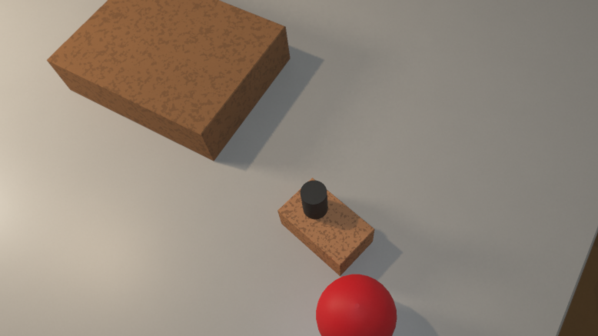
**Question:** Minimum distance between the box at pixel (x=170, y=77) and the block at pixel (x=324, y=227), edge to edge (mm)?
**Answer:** 88 millimeters

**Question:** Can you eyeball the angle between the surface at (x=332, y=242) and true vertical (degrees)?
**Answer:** 90°

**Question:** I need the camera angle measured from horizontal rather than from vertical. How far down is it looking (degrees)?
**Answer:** 61°

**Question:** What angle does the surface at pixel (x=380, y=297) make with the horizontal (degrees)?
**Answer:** 38°

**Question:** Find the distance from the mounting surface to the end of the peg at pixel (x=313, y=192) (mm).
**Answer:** 28 millimeters

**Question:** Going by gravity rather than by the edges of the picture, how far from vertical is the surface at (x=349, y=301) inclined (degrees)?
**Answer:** 78°

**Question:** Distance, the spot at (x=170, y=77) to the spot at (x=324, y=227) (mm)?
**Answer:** 192 millimeters

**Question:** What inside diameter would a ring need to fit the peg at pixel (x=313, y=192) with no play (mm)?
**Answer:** 20 millimeters

